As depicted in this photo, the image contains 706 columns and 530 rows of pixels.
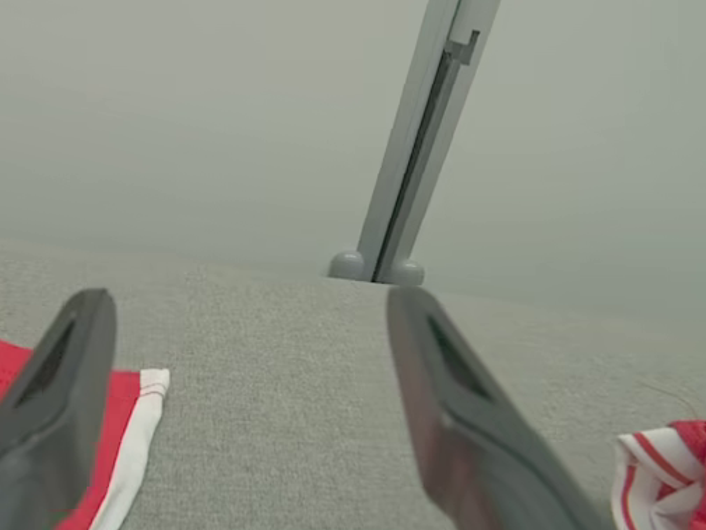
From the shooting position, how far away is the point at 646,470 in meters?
0.284

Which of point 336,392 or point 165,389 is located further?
point 336,392

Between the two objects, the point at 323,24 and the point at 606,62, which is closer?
the point at 323,24

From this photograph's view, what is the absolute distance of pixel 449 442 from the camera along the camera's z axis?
0.081m

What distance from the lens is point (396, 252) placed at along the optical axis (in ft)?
2.658

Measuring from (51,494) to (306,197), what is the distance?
26.97 inches

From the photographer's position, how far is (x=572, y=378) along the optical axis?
395 millimetres

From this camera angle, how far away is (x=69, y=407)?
7.7 cm

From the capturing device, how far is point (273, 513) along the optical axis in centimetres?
24.8

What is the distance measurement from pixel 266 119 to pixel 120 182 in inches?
6.55

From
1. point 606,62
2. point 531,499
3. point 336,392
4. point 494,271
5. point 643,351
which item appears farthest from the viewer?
point 494,271

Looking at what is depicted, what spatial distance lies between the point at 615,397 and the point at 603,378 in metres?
0.019

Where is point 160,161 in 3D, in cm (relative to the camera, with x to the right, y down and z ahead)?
(-19.9, -10.8, 69.6)

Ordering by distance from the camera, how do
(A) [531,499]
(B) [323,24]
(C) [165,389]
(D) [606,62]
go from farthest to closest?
(D) [606,62]
(B) [323,24]
(C) [165,389]
(A) [531,499]

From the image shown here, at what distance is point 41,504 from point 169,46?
2.082ft

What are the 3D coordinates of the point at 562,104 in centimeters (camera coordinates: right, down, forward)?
(22.1, -17.0, 75.4)

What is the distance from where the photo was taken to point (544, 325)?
0.462 metres

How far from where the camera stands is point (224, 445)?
27.1 centimetres

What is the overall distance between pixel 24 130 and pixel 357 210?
1.183 feet

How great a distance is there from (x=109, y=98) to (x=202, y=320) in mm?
389

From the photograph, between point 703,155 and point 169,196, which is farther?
point 703,155

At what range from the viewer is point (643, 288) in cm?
88.6

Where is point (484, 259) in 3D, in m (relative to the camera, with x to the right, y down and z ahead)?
(0.154, -0.006, 0.833)
